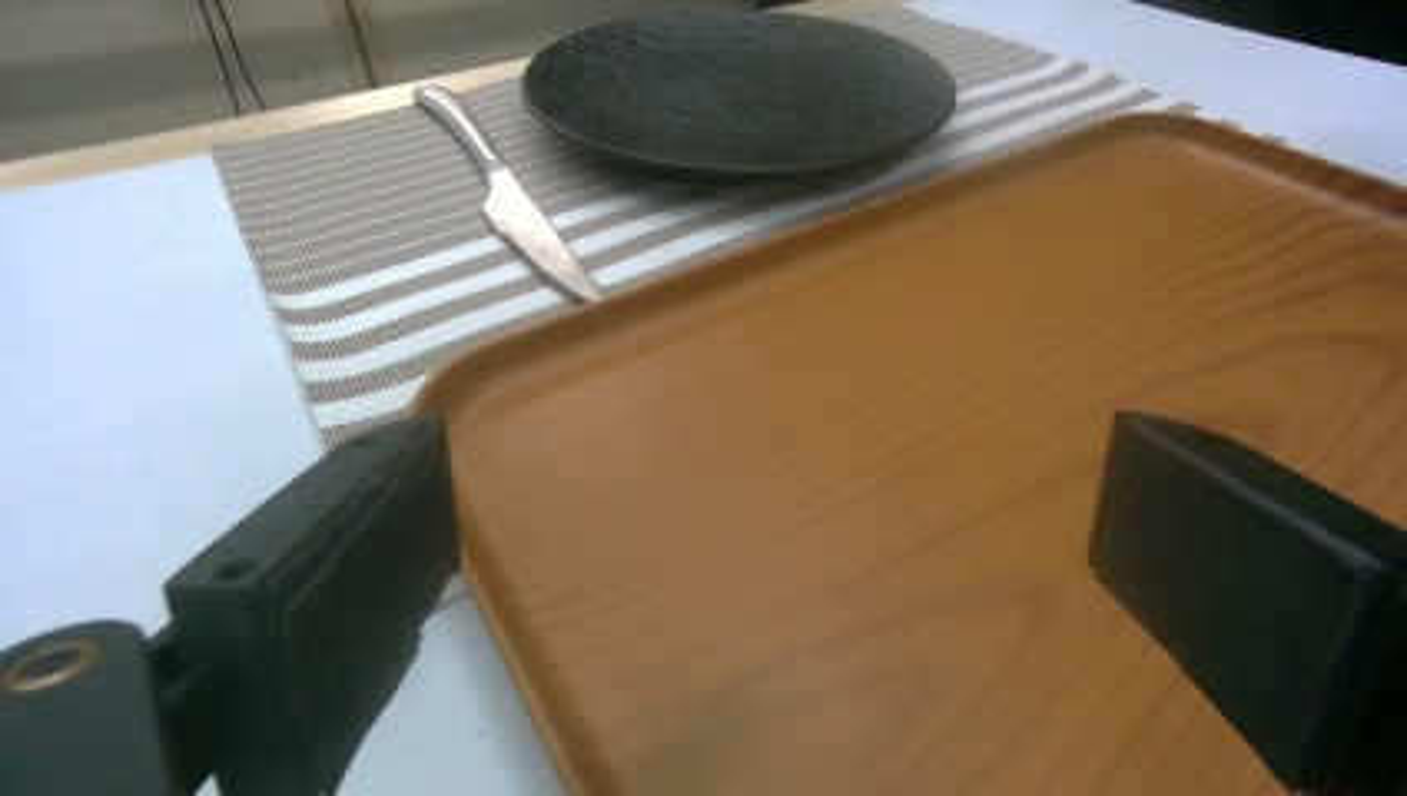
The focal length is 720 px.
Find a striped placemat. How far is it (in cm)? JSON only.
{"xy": [396, 283], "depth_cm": 26.1}
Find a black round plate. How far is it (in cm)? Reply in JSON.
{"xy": [705, 91], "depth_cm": 37.1}
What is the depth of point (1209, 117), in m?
0.37
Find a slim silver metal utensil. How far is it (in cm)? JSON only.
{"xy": [519, 223], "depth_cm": 28.9}
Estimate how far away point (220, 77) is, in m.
1.09
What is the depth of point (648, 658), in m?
0.16
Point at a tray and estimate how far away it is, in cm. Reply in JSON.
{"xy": [778, 452], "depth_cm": 20.0}
